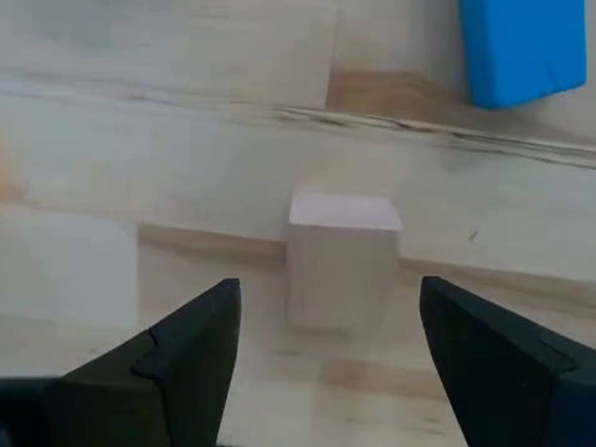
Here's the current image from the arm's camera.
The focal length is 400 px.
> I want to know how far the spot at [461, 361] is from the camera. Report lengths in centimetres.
8
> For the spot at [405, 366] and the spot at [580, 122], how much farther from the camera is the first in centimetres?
3
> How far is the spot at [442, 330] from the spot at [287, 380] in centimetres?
8
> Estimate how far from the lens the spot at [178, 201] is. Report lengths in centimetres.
13
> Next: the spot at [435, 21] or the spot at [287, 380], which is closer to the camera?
spot at [435, 21]
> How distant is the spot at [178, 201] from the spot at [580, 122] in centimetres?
13
